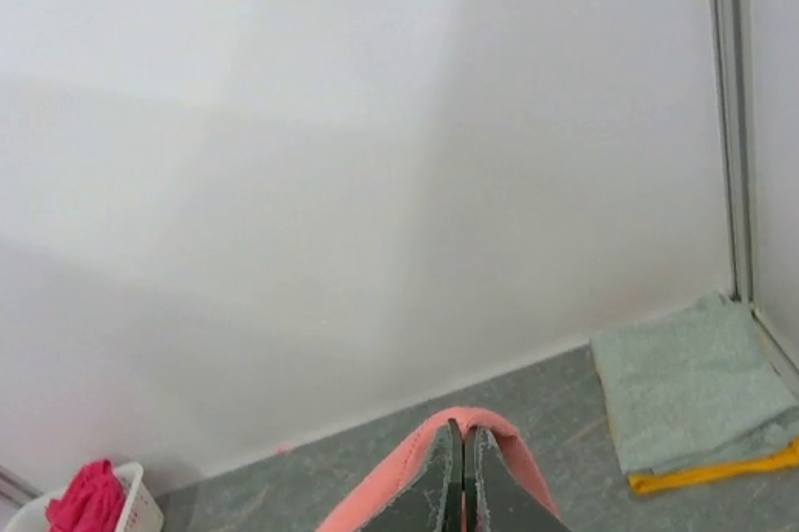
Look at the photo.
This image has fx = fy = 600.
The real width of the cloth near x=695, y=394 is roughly 21 cm.
